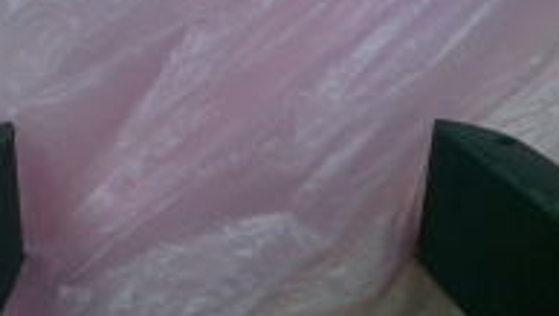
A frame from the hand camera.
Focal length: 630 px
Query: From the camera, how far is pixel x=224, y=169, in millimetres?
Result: 95 millimetres or so.
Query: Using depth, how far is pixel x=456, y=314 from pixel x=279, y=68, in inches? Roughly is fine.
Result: I get 2 inches.
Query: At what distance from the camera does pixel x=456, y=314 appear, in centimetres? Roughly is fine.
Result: About 9 centimetres from the camera.
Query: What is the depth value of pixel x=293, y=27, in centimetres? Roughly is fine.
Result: Its depth is about 11 centimetres.
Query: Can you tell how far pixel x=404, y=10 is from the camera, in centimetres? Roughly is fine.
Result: Approximately 12 centimetres.
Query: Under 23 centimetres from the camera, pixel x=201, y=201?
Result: Yes.
